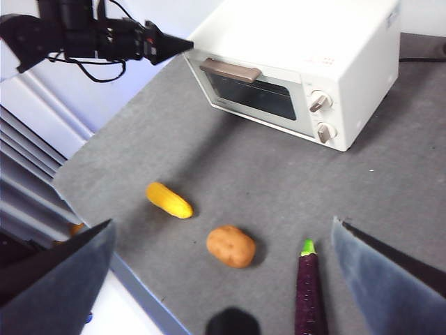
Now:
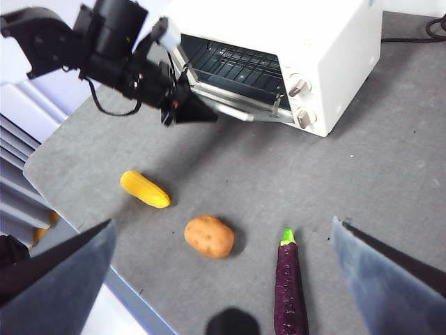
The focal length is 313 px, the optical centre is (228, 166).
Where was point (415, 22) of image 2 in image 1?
[432, 43]
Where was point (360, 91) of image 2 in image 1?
[379, 108]
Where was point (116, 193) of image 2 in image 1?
[140, 204]
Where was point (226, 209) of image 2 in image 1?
[247, 220]
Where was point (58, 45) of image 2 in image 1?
moved
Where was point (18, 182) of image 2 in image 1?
[43, 195]
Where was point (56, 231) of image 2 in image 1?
hidden
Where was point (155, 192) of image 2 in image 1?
[178, 202]
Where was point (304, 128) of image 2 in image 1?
[325, 143]
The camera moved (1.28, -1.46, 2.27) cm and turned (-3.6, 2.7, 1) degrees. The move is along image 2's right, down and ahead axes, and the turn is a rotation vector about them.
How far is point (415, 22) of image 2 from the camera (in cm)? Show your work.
Same point in image 1: (432, 43)
Lens distortion: small
Corrected for the turn = (432, 43) rotated by (3.6, -2.7, -1) degrees = (414, 20)
Parallax in y = 20 - 22 = -2 px, too small to triangulate
Depth by eye ≈ 66.4 cm
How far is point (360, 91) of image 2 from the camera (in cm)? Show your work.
Same point in image 1: (379, 108)
Lens distortion: small
Corrected for the turn = (379, 108) rotated by (3.6, -2.7, -1) degrees = (362, 86)
Parallax in y = 86 - 91 = -5 px, too small to triangulate
Depth by eye ≈ 61.9 cm
